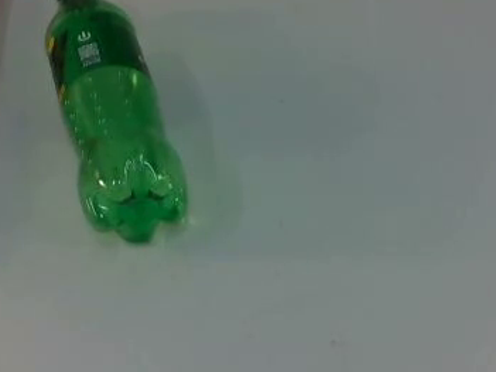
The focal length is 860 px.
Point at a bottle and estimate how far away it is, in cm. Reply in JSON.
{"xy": [130, 169], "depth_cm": 47.7}
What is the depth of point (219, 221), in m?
0.515
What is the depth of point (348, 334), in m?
0.462
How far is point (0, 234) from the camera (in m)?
0.510
